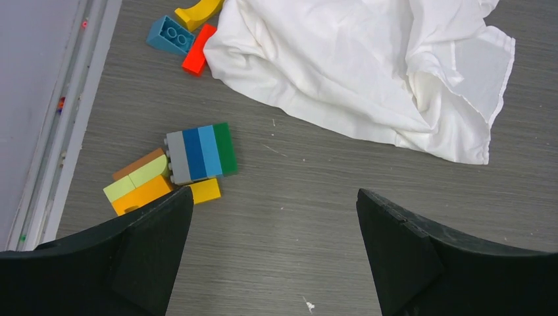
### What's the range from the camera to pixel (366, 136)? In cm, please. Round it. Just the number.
41

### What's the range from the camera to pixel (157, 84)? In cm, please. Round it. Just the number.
39

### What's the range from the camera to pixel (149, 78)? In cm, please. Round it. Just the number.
39

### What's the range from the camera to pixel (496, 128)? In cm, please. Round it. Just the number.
44

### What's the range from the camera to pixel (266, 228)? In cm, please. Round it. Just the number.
37

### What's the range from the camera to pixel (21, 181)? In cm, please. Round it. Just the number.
37

